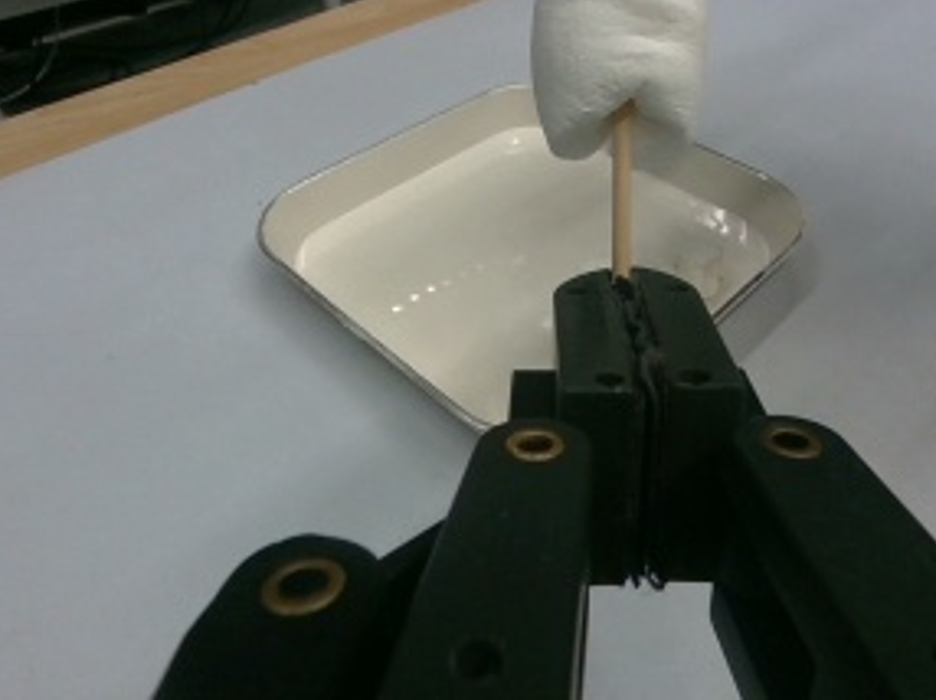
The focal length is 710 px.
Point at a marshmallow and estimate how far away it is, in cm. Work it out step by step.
Location: (620, 50)
Opposite edges: (531, 50), (705, 50)
Span in pixels = 705 - 531 = 174 px
Actual span ~ 4.2 cm
Distance = focal length * actual span / span in pixels = 710 * 4.2 / 174 = 17.1 cm
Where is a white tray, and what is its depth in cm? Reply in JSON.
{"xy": [355, 191], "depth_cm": 27.4}
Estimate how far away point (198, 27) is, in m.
1.811
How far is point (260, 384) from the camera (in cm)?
21.8
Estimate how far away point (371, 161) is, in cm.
27.7
